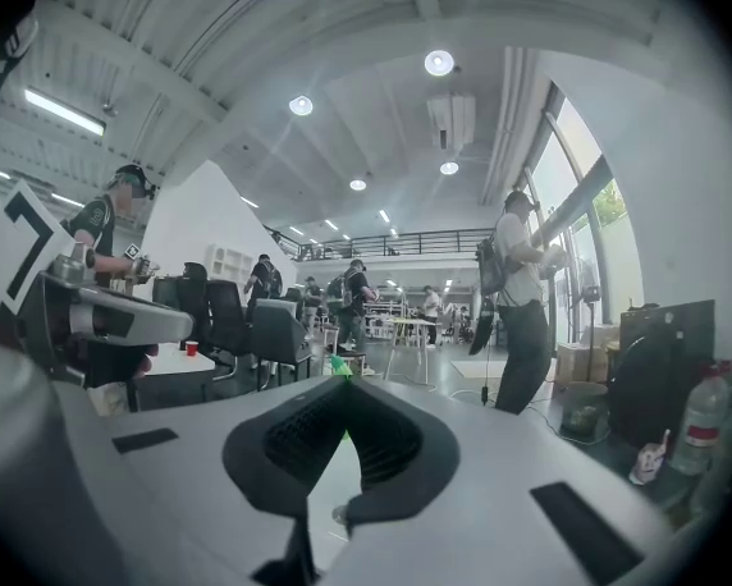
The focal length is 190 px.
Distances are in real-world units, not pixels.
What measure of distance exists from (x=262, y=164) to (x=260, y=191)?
146.4 cm

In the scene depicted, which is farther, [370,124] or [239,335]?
[370,124]

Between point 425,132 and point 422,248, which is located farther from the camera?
point 422,248

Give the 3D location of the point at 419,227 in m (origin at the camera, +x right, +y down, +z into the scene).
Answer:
(1.818, -2.211, 6.246)

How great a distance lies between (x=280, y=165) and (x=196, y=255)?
4384mm

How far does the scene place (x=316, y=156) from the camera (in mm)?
4981

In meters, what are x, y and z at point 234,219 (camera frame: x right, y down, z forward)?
(-2.802, -1.558, 3.450)

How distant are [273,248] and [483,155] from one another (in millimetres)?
6140

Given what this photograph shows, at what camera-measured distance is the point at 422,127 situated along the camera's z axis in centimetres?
383.9

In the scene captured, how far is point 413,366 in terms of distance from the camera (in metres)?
2.89

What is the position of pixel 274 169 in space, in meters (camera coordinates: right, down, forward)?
(-3.062, -4.168, 5.391)

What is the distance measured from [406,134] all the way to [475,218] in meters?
3.23

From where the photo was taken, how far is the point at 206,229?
9.350 ft

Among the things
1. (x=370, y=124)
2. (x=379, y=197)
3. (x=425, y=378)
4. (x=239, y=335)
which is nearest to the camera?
(x=239, y=335)

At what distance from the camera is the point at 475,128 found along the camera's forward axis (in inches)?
134.18

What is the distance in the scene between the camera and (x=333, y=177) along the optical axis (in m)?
5.76

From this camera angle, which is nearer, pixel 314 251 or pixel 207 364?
pixel 207 364

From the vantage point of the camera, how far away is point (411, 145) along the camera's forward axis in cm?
440.9

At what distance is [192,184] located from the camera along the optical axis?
7.981ft

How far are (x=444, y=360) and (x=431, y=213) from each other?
4.81m

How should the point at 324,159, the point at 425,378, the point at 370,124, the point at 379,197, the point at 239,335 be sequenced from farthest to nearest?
the point at 379,197 > the point at 324,159 > the point at 370,124 > the point at 425,378 > the point at 239,335

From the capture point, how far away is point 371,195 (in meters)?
6.41

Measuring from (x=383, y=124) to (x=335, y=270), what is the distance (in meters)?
4.82
